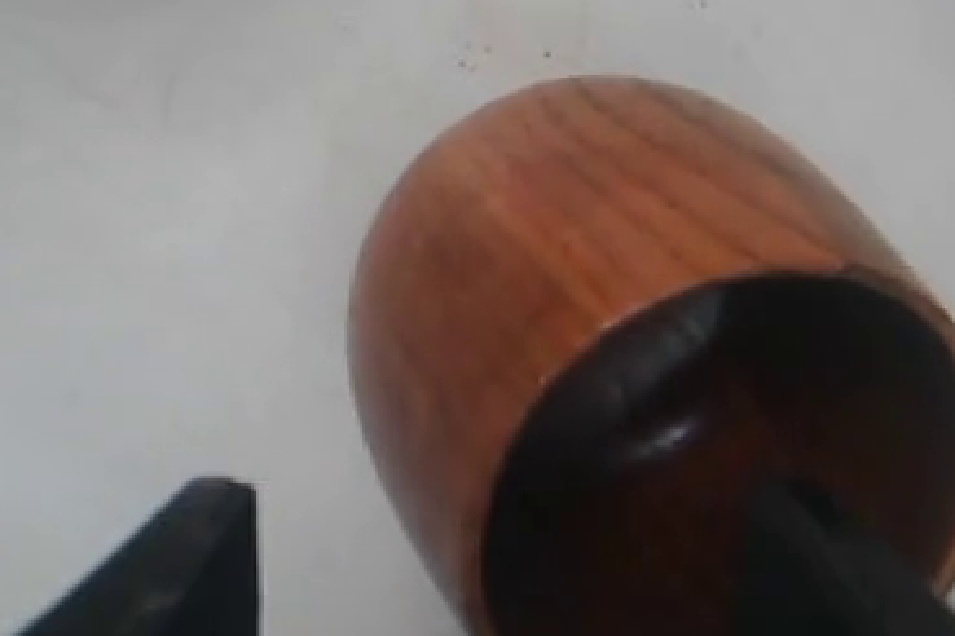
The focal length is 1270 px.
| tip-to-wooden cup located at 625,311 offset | 1.2 centimeters right / 1.8 centimeters up / 1.9 centimeters forward. |
